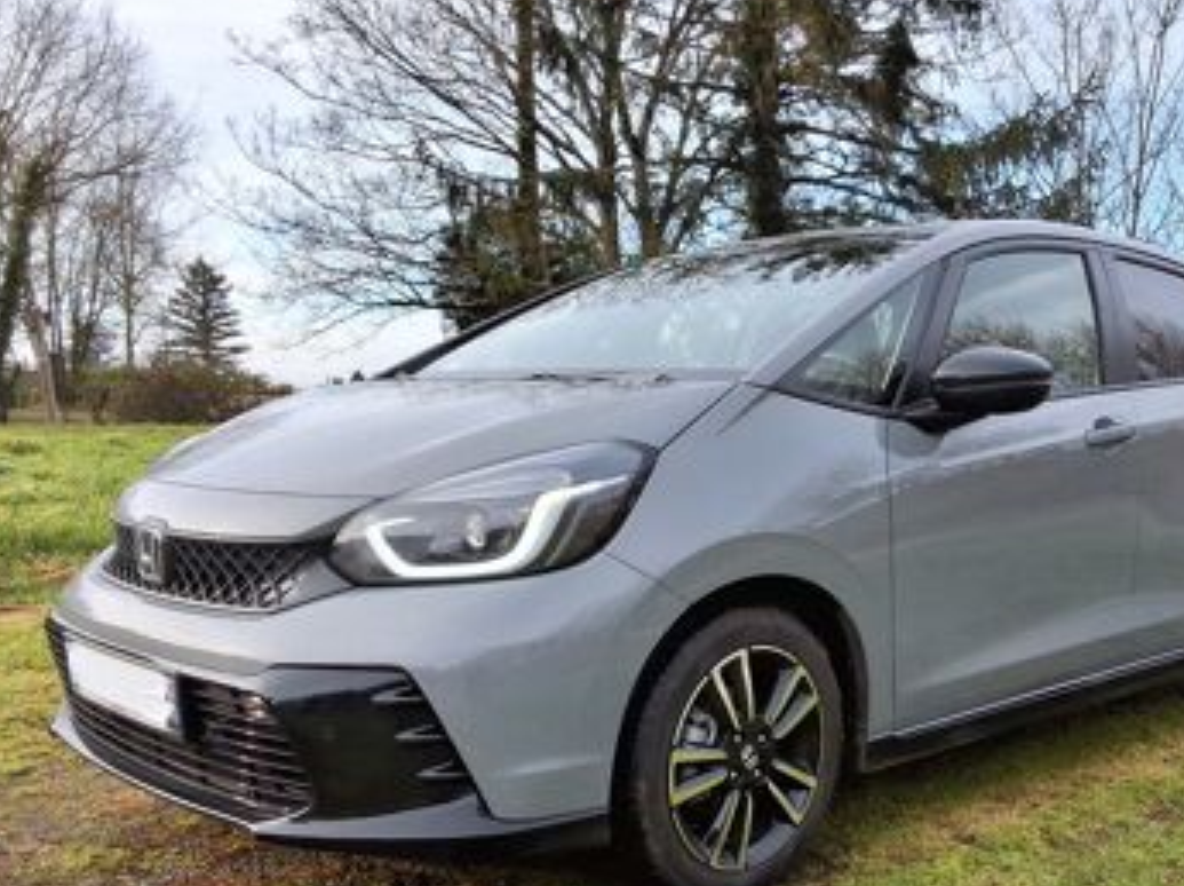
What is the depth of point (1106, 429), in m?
3.458
